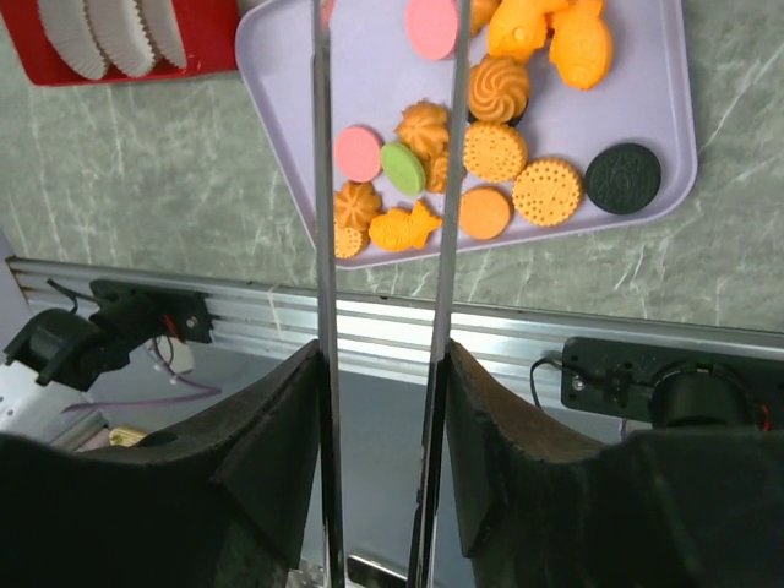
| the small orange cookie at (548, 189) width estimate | 4.8 cm |
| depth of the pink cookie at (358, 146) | 38.5 cm |
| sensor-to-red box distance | 35.7 cm |
